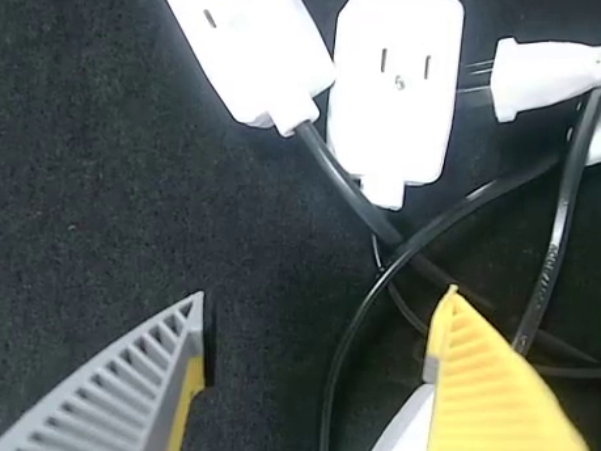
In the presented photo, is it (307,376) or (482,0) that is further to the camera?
(482,0)

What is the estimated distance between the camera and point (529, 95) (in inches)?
6.25

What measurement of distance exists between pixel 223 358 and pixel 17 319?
5.7cm

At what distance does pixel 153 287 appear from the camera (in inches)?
6.36

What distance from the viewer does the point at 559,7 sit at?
0.18 m

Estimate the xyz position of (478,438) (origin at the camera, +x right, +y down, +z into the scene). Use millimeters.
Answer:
(27, 33, 95)

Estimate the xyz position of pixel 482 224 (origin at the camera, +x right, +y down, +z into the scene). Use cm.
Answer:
(5.0, 0.0, 17.2)

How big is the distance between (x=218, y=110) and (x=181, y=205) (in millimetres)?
30

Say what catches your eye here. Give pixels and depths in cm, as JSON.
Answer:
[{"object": "white plug", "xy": [550, 70], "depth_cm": 15.6}]

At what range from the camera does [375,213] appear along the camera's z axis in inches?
6.05

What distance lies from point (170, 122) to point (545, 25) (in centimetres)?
11.4

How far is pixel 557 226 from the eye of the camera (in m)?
0.17

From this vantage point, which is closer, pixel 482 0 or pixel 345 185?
pixel 345 185

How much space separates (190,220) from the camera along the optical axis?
0.542 feet

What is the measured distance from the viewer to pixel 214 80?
156mm

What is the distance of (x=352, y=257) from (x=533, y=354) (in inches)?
2.11

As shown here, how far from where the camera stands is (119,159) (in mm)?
166
